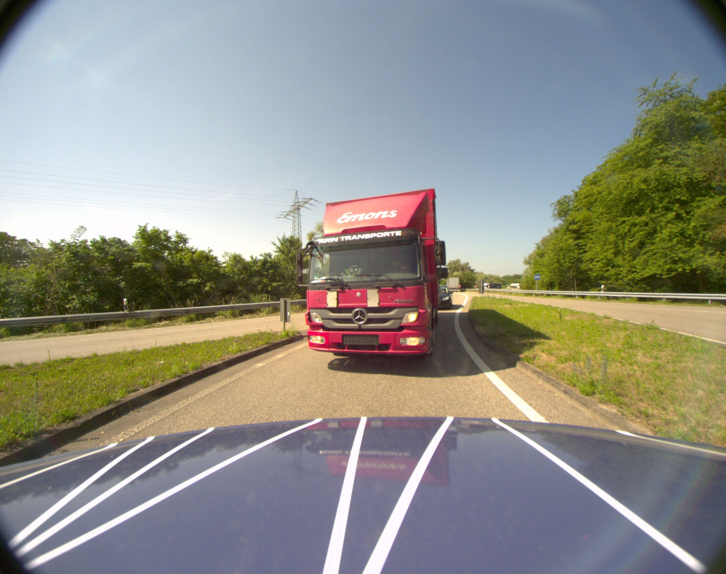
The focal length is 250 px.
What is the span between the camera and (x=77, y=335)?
10.4m

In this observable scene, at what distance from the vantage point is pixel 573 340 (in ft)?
20.6

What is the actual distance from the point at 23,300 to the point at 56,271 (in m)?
3.36

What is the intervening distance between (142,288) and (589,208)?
4837cm

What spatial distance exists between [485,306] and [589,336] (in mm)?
9300

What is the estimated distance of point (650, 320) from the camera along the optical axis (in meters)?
9.68

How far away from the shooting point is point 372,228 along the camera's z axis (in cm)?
464

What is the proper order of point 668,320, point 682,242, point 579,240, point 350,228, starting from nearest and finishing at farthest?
point 350,228 < point 668,320 < point 682,242 < point 579,240

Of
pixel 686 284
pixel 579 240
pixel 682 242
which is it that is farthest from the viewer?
pixel 579 240

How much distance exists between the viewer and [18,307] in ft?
46.9

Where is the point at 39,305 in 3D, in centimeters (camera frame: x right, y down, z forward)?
(-1871, 90, 1468)

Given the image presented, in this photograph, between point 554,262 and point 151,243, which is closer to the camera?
point 151,243

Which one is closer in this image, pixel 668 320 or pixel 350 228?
pixel 350 228

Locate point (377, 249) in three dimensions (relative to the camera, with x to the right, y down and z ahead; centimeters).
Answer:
(23, -67, 431)

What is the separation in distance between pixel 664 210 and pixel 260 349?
35581 millimetres

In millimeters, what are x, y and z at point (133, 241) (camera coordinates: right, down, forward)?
(-13690, -2858, 15108)

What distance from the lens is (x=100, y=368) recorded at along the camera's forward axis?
552 centimetres

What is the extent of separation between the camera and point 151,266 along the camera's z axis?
51.5 feet

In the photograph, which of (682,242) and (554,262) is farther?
(554,262)

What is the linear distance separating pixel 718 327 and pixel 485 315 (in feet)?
21.9

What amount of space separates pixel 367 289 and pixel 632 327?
8907mm

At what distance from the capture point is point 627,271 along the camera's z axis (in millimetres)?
22043

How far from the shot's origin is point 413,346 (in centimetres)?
399
